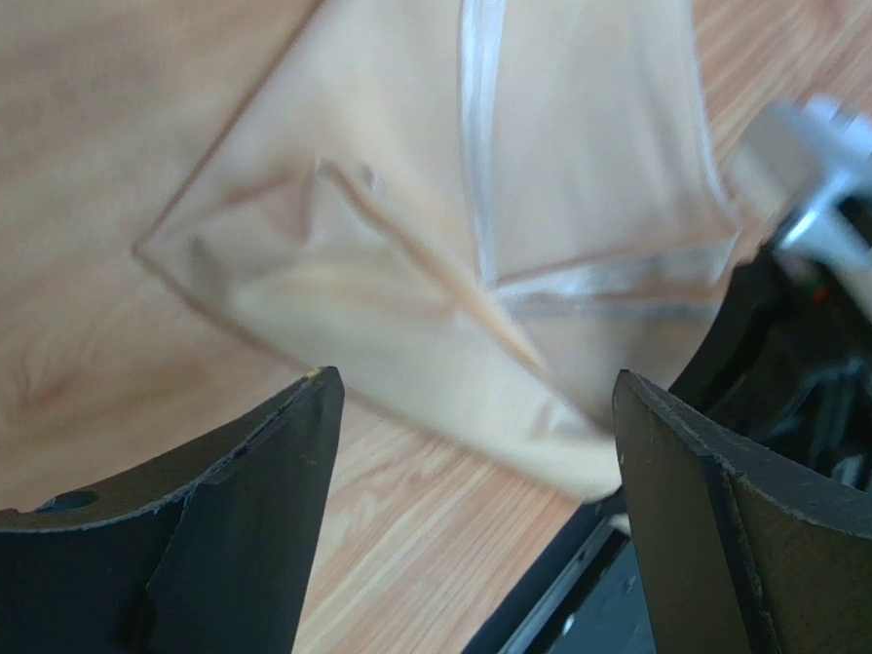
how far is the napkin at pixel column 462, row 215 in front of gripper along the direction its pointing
98 mm.

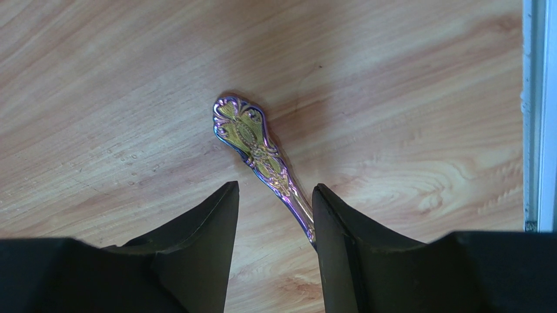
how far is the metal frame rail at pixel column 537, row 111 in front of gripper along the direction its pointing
24 mm.

